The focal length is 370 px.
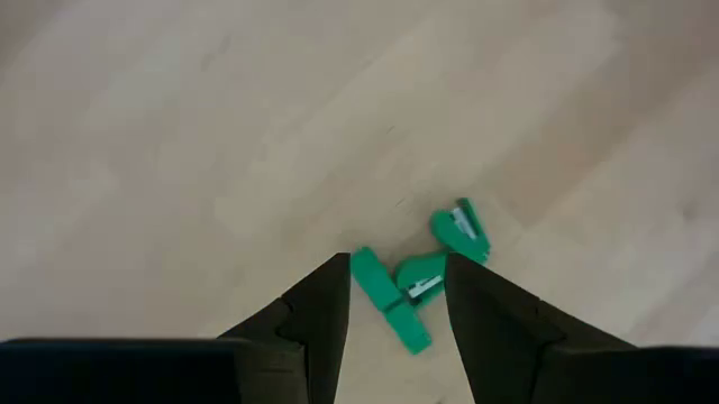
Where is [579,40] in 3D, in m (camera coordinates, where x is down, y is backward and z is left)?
(-0.104, -0.226, -0.136)

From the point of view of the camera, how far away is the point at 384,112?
0.22 m

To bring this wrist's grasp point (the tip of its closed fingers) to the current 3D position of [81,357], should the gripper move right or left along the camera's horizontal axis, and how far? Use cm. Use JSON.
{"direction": "left", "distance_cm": 3.8}

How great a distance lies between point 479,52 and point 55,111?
263 mm

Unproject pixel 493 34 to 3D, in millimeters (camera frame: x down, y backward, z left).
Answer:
(-106, -224, -81)

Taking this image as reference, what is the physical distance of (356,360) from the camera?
0.786 ft

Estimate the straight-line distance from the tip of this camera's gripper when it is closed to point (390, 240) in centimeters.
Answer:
11.6

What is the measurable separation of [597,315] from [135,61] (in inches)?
13.14

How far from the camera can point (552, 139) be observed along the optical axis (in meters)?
0.23

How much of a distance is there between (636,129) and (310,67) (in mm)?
210

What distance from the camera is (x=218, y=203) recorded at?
0.23 metres

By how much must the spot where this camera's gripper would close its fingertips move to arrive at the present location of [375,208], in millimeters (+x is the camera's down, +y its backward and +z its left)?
(-18, -115, 2)

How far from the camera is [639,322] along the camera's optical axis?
0.775 ft

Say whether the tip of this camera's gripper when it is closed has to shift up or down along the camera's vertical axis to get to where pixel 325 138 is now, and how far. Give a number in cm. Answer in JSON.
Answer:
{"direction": "up", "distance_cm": 6.0}

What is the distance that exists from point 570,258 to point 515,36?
14.5 centimetres

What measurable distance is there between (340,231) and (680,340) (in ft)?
0.77

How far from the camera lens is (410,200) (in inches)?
8.86

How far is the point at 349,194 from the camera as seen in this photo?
223 mm

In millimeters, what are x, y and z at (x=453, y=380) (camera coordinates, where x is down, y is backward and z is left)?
(118, -243, -61)

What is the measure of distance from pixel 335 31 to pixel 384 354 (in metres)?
0.21

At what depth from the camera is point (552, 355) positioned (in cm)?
5.5

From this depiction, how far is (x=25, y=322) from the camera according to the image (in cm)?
22.5
